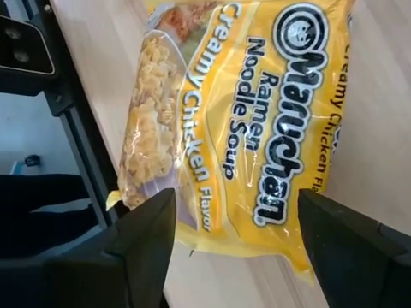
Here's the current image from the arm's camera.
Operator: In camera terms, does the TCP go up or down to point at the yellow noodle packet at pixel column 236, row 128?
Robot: up
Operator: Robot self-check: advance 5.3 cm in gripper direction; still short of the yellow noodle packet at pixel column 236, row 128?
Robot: no
